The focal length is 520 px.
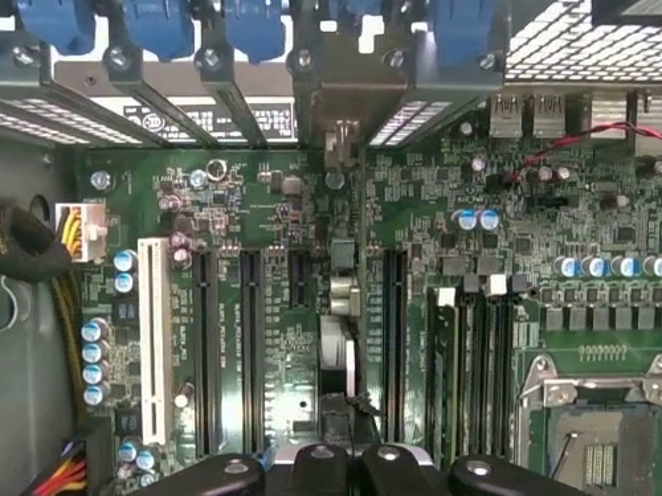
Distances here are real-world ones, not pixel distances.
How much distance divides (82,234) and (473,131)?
0.163 metres

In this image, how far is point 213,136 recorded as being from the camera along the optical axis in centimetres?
19.9

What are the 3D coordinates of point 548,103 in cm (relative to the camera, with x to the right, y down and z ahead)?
(8.7, -5.8, 20.9)

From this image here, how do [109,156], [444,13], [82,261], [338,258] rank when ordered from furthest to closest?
[109,156]
[82,261]
[338,258]
[444,13]

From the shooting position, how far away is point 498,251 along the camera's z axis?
23.0 centimetres

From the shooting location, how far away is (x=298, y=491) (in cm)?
9.3

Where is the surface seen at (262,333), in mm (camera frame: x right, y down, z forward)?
(-30, 37, 227)

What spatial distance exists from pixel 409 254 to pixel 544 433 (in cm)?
10.2

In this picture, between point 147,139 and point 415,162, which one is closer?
point 147,139

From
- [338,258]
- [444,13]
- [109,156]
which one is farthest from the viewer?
[109,156]

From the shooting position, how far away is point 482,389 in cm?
23.2

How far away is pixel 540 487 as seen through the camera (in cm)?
9.5

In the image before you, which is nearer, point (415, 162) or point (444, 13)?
point (444, 13)

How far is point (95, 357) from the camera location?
0.712 ft

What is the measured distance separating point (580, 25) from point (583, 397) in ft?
0.553

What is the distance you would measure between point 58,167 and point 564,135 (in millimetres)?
210

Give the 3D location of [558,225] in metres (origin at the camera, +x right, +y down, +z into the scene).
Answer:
(0.100, -0.010, 0.230)

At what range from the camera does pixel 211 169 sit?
22.2 centimetres

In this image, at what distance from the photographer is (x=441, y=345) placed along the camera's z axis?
23.0cm

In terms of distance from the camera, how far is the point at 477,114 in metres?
0.216

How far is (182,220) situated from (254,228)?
0.031 meters

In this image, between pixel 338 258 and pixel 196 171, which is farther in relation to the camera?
pixel 196 171

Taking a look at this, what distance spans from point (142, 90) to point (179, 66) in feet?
0.047
